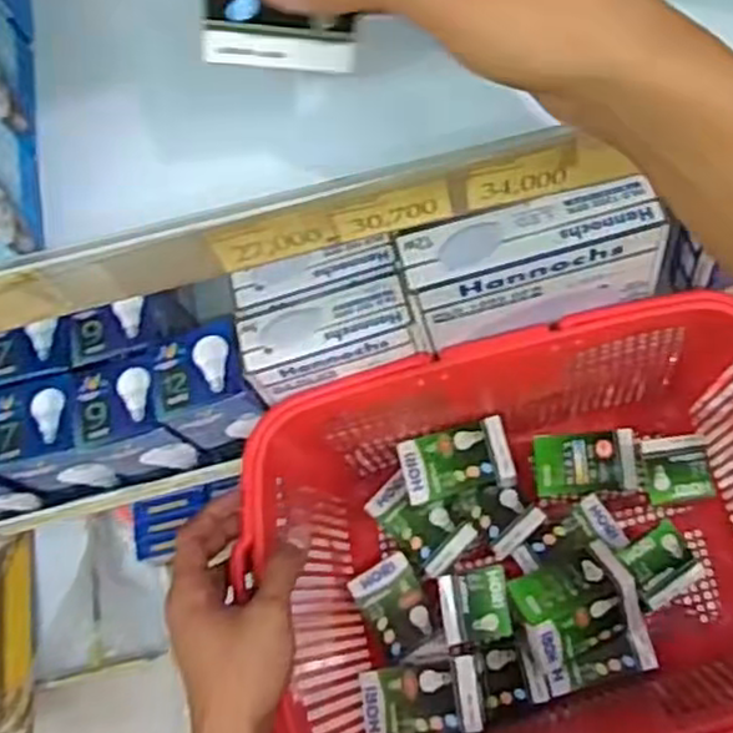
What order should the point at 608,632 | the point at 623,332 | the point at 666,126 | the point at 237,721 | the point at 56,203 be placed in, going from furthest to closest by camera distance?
the point at 608,632 > the point at 623,332 > the point at 237,721 > the point at 56,203 > the point at 666,126

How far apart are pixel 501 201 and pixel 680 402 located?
462 mm

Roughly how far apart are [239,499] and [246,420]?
6.5cm

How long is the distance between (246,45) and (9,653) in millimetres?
1515

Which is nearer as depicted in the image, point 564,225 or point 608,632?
point 564,225

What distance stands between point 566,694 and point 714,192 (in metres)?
0.536

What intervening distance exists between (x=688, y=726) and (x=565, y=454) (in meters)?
0.254

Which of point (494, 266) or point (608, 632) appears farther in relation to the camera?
point (608, 632)

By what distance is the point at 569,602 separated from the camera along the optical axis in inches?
25.55

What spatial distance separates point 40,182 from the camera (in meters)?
0.400

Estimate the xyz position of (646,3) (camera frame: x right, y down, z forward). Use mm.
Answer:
(87, -113, 244)

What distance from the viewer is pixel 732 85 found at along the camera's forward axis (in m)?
0.242

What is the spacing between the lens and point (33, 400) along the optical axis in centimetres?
64.4

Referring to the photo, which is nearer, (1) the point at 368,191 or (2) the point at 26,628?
(1) the point at 368,191

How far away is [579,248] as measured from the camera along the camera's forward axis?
1.734 feet

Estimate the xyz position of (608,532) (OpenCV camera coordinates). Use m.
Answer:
(0.210, 0.143, 0.712)

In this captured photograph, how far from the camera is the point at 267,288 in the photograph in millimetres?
620

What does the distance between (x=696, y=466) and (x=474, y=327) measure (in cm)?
23.8

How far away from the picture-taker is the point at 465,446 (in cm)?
69.9

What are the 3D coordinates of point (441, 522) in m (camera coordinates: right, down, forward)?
(0.069, 0.137, 0.752)

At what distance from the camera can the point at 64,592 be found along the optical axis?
5.286 feet

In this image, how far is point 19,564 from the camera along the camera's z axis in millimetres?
1648

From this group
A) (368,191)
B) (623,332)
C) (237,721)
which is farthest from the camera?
(623,332)
